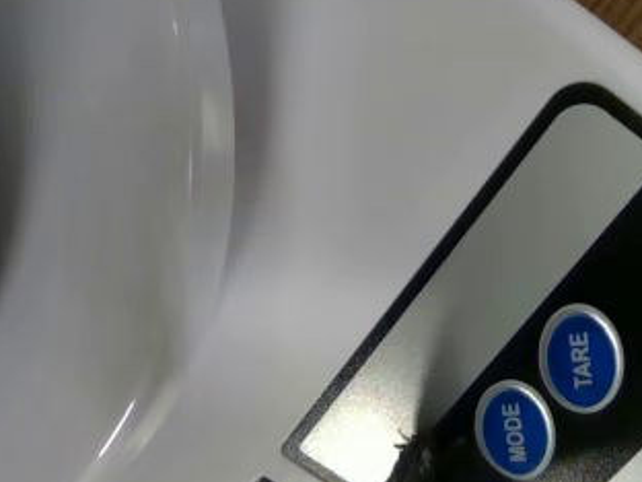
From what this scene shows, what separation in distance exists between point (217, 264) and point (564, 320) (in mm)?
47

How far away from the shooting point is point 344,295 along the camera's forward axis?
0.304 feet

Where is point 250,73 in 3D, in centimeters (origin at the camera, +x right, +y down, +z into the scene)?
(-0.9, -2.2, 9.0)

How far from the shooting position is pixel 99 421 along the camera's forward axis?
0.104 m

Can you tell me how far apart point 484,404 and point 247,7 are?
6.1cm

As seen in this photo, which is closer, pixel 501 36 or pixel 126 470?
pixel 501 36

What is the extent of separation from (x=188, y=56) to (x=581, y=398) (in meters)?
0.067

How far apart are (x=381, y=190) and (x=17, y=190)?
4.4cm

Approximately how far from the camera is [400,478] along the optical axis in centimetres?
9.6

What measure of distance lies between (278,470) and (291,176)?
0.045 meters

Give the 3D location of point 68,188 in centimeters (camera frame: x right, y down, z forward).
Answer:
(-3.0, -0.6, 8.8)

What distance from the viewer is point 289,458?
0.336ft

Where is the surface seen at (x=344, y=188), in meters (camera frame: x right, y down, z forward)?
(0.003, -0.007, 0.089)

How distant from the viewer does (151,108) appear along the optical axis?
0.087 m

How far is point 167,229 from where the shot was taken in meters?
0.092

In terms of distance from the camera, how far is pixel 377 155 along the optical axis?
86 mm

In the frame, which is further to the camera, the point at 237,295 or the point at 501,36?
the point at 237,295

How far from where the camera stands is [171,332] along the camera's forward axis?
0.321ft

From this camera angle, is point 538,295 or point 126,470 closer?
point 538,295

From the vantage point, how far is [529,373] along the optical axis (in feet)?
0.283
